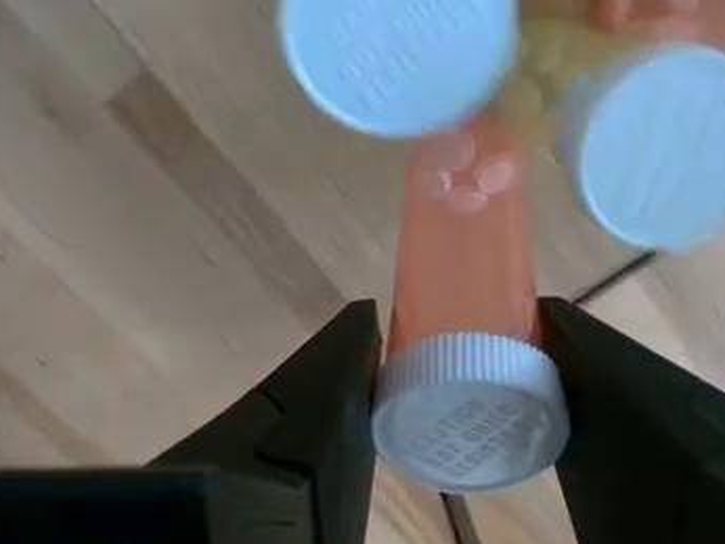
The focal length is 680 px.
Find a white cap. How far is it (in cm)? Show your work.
Position in the image: (399, 3)
Endpoints: (279, 14), (516, 14)
Apparent size = 516 - 279 = 237 px
Real size: about 2.5 cm
Distance = focal length * real size / apparent size = 680 * 2.5 / 237 = 7.2 cm
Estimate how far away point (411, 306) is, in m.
0.09
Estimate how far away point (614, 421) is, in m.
0.07
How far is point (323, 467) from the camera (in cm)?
6.1
